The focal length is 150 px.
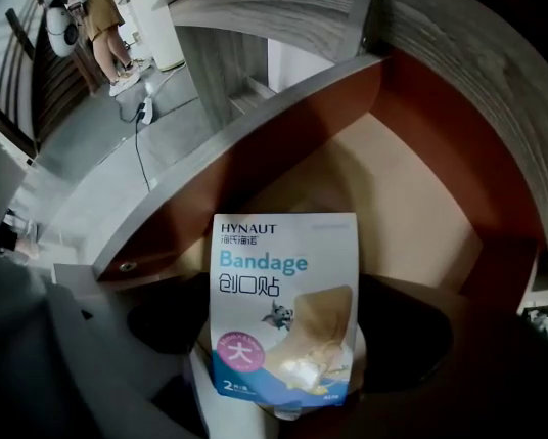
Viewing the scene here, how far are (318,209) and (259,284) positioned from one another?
6.4cm

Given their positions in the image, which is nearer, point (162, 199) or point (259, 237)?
point (162, 199)

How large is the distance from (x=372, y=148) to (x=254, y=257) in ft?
0.403

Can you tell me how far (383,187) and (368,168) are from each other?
1.9 cm

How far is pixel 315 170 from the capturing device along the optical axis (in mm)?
108

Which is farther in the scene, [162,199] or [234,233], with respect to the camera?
[234,233]

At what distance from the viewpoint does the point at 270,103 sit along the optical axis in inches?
2.21

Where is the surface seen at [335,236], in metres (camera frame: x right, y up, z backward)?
(0.040, -0.012, -0.096)

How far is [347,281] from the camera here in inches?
3.57

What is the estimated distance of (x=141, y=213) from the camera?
57 millimetres

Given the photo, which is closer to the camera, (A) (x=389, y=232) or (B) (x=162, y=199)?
(B) (x=162, y=199)

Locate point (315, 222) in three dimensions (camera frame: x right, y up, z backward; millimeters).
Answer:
(27, -2, -97)

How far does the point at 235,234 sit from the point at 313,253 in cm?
5.1

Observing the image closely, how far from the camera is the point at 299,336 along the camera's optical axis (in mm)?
87

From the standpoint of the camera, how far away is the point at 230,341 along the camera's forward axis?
87 mm

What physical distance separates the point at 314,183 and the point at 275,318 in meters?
0.095

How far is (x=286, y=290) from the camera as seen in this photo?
0.307 feet

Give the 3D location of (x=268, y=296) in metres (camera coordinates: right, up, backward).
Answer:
(-0.004, -0.048, -0.094)

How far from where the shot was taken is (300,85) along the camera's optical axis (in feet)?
0.184

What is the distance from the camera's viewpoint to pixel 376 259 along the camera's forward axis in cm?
9.7

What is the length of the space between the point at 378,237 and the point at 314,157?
0.250 ft
